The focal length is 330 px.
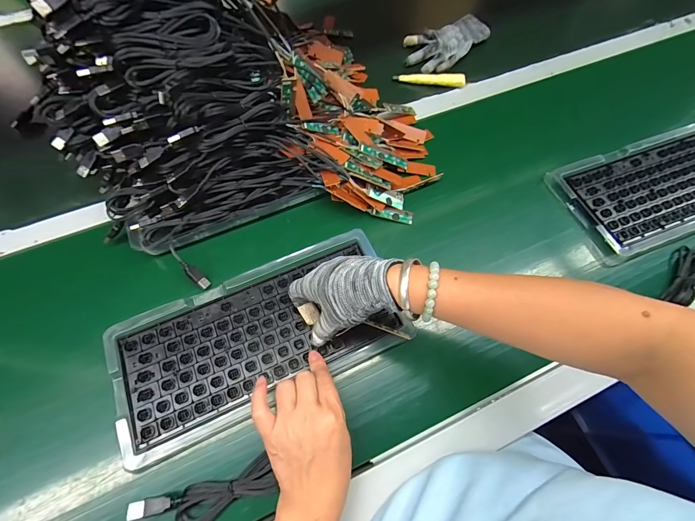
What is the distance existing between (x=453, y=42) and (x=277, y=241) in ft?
1.668

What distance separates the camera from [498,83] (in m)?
0.575

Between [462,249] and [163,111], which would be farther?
[462,249]

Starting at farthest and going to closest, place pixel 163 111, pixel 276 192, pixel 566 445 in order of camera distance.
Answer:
pixel 566 445 > pixel 276 192 > pixel 163 111

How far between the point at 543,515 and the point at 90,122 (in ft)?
1.853

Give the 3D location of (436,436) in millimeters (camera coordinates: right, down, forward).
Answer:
(96, 190, 355)

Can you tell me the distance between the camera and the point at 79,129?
1.288 ft

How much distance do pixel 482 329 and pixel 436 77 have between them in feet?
1.580

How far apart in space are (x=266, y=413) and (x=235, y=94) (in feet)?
1.183

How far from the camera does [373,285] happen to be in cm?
29.1

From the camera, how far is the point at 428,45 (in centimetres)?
59.4

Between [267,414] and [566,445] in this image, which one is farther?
[566,445]

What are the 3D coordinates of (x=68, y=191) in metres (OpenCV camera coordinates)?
(-0.421, -0.104, 0.496)

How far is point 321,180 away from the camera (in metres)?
0.443

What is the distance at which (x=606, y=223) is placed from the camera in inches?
17.96

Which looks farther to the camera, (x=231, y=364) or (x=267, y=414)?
(x=231, y=364)

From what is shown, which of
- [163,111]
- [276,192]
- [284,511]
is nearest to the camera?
[284,511]

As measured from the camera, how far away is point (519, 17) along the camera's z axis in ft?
5.285

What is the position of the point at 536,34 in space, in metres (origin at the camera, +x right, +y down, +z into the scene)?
(0.916, -1.097, 1.595)

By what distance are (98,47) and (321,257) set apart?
33.2 centimetres

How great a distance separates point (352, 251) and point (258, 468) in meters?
0.259

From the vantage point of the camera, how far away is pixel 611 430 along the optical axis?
537mm

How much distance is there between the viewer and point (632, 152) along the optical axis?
51.0 centimetres
